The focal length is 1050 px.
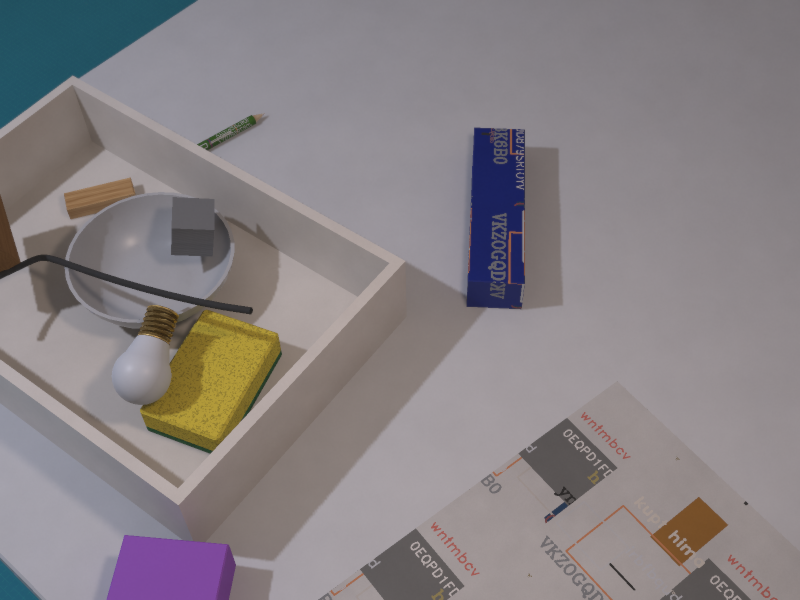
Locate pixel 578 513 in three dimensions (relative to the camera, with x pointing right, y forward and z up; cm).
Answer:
(13.3, 78.3, -15.9)

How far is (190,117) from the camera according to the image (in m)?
1.045

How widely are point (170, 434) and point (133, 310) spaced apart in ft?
0.435

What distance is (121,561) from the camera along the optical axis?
2.383 ft

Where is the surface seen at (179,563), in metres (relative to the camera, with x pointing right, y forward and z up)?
(-0.152, 0.725, -0.181)

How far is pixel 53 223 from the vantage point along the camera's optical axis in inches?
37.80

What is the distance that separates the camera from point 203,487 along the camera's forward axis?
729 millimetres

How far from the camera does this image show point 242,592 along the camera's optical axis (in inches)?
29.55

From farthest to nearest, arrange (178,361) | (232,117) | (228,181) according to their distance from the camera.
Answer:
1. (232,117)
2. (228,181)
3. (178,361)

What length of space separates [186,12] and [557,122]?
16.74 inches

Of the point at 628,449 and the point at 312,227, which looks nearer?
the point at 628,449

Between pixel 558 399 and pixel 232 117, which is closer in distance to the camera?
pixel 558 399

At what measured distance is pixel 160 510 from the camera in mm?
754

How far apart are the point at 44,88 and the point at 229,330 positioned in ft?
4.296

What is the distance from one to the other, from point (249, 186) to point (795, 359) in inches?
18.65

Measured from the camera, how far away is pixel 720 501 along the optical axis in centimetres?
78.7

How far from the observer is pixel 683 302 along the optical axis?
2.947 feet
